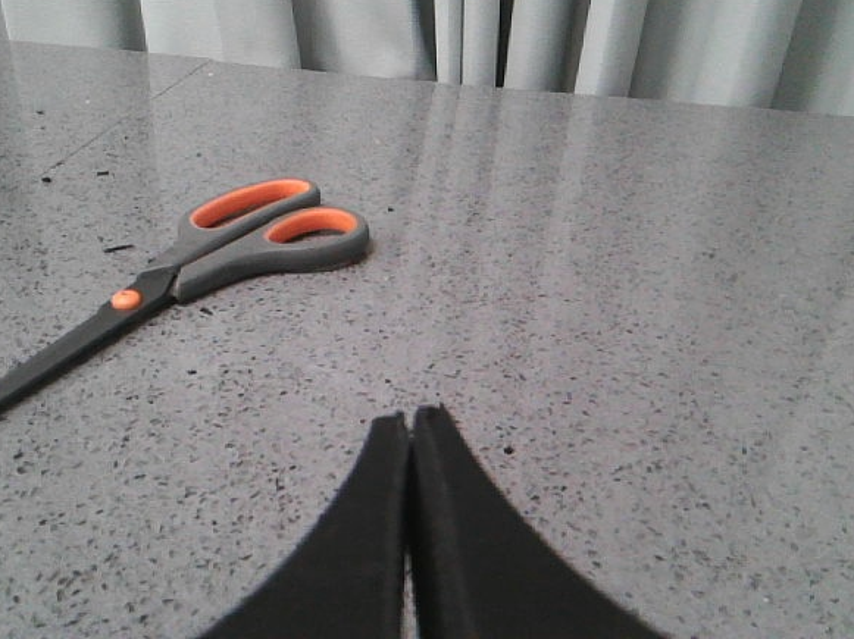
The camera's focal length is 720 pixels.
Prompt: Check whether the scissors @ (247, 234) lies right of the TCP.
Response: No

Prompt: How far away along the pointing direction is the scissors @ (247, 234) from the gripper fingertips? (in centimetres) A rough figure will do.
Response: 21

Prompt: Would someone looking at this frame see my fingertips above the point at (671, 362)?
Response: No

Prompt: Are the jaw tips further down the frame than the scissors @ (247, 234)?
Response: Yes

